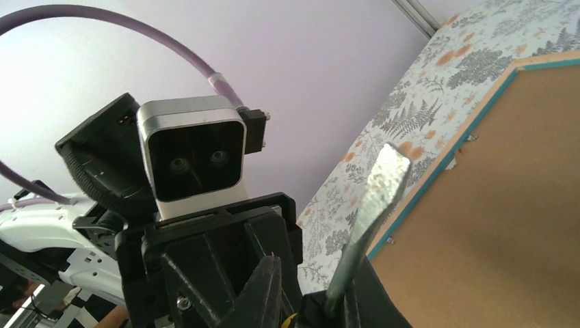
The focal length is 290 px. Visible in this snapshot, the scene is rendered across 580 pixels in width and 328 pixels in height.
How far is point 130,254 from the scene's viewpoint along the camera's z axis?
14.5cm

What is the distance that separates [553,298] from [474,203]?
0.125 metres

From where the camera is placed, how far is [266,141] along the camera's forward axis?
0.741 meters

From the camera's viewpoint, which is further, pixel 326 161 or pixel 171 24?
pixel 326 161

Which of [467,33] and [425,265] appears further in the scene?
[467,33]

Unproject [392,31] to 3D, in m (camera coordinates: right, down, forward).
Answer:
(0.260, -0.347, 0.751)

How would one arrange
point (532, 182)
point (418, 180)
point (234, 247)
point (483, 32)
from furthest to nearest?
point (483, 32) > point (418, 180) > point (532, 182) > point (234, 247)

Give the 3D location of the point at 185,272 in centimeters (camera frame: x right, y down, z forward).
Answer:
(-4.5, 4.5, 12.3)

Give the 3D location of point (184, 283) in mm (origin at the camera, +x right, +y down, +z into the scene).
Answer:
(-45, 49, 122)

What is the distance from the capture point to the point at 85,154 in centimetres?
18.0

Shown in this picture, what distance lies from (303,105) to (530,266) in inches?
22.62

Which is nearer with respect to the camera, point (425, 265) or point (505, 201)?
point (505, 201)

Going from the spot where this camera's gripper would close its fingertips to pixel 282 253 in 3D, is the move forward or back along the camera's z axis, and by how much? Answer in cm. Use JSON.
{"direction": "forward", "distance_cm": 4.3}

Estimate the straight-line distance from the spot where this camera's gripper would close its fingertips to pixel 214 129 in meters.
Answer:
0.071

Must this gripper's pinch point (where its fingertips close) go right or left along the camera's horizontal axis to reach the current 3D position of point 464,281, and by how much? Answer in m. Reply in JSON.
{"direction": "right", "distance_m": 0.170}

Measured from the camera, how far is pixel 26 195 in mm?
368

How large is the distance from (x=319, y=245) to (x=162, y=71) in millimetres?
516

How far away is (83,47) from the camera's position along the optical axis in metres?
0.622

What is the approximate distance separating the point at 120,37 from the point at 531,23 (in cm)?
76.8

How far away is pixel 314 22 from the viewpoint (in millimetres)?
710

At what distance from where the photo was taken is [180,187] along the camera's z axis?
14.5 cm

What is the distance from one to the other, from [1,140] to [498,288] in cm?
90.1

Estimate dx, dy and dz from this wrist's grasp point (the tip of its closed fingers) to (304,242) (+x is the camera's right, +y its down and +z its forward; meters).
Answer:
(0.025, 0.129, 0.534)

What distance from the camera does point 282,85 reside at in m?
0.723

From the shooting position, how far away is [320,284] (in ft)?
1.628

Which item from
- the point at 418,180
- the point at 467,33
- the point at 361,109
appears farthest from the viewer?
the point at 361,109

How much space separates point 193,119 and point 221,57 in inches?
24.30
